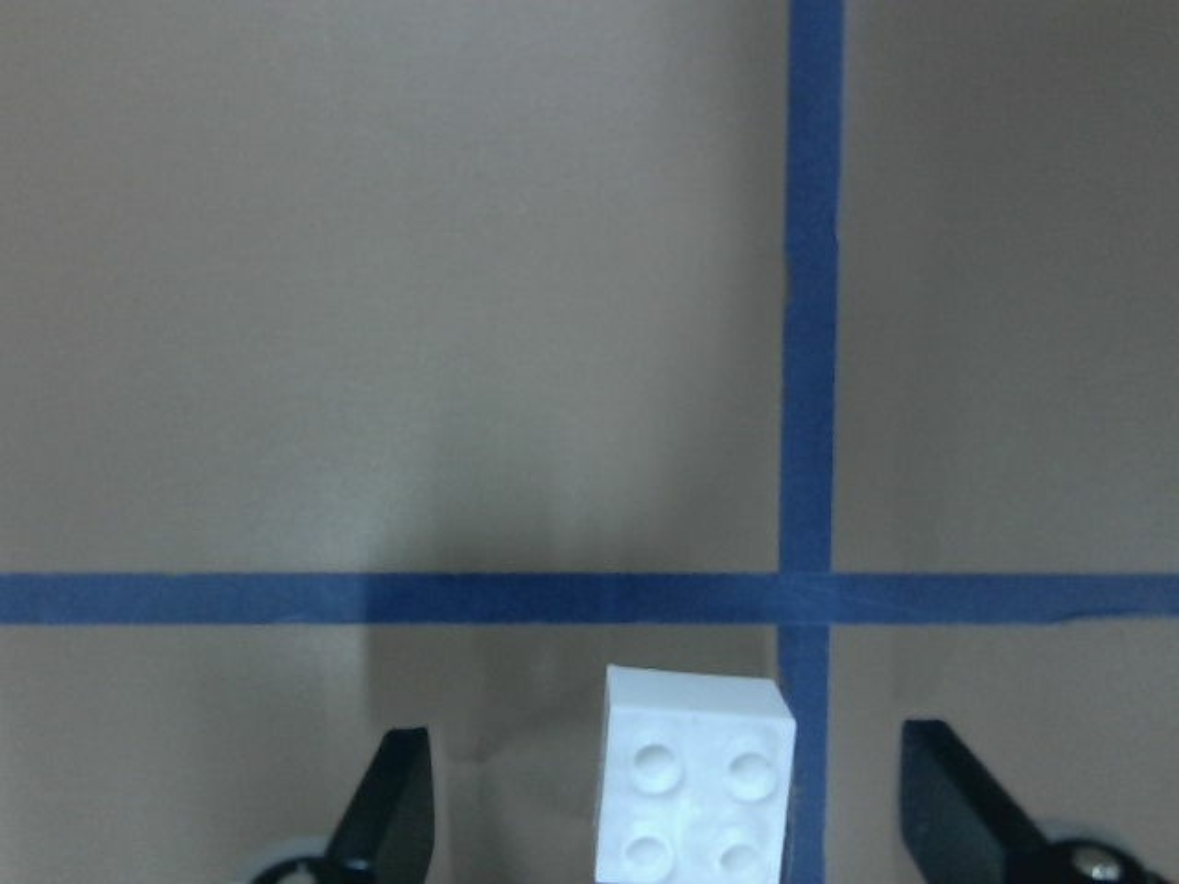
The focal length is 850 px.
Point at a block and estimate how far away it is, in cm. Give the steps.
Position in the image: (697, 746)
Opposite edges: (601, 774), (787, 787)
Size in pixels = √((787 - 601)² + (787 - 774)²) = 186 px
True size ≈ 3.1 cm
Depth = focal length × true size / size in pixels = 850 × 3.1 / 186 = 14.2 cm
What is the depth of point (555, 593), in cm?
16.4
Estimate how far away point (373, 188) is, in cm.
15.7
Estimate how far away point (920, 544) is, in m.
0.16
